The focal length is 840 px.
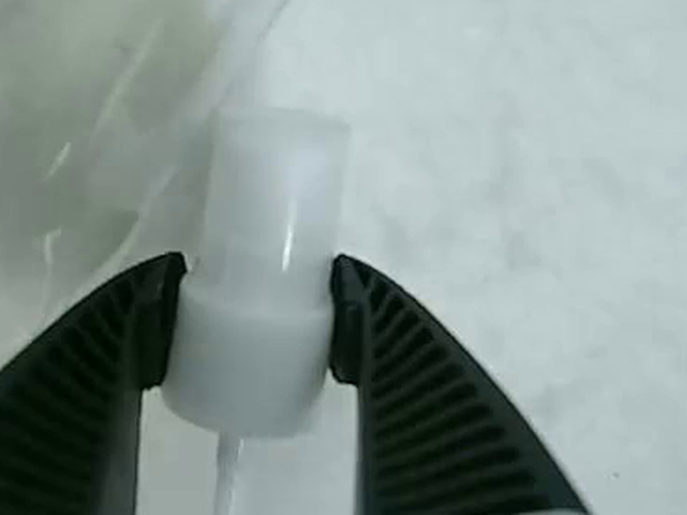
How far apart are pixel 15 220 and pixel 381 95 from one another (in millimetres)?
68

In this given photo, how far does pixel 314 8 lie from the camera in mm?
125

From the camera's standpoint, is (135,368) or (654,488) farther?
(654,488)

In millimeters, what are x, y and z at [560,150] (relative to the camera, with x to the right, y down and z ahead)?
(35, -18, 140)

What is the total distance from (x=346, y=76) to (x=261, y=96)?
0.014 m

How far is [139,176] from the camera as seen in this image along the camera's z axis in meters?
0.140

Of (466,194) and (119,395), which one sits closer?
(119,395)

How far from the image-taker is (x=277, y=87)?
0.132 meters

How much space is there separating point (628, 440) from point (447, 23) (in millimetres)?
93

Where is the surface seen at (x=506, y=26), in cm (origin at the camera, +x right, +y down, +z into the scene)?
(2.5, -3.5, 12.9)

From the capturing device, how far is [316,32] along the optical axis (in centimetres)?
12.7

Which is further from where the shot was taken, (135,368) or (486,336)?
(486,336)

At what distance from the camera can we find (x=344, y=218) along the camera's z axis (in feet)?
0.479

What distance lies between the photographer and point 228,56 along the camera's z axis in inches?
5.09

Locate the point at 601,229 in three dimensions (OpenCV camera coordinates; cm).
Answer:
(4.4, -0.5, 14.8)

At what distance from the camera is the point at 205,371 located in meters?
0.125

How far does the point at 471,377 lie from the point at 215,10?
6.6 centimetres

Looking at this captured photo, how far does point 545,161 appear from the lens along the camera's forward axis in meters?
0.141

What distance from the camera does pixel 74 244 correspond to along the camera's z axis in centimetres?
14.8

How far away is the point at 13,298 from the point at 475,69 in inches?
3.67

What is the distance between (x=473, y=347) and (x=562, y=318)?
0.055 ft
